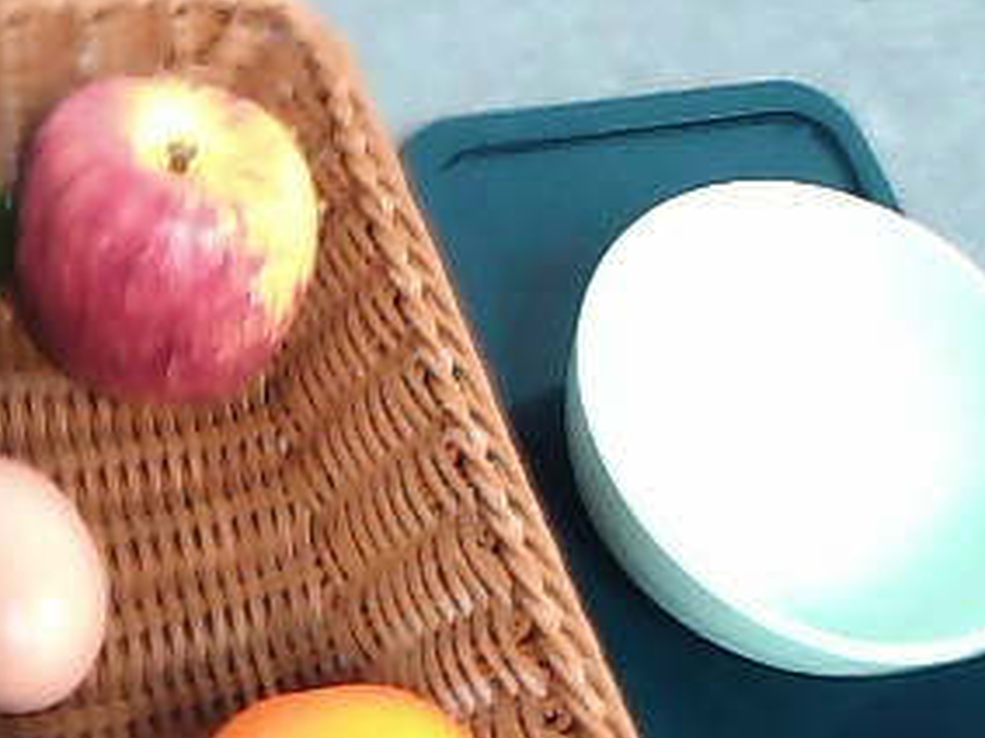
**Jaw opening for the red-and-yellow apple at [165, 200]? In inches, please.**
2.6 in.

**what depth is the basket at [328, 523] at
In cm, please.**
39.5 cm.

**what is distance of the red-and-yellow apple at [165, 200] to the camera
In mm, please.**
347 mm.

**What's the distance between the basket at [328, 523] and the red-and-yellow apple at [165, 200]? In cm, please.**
9.4 cm.

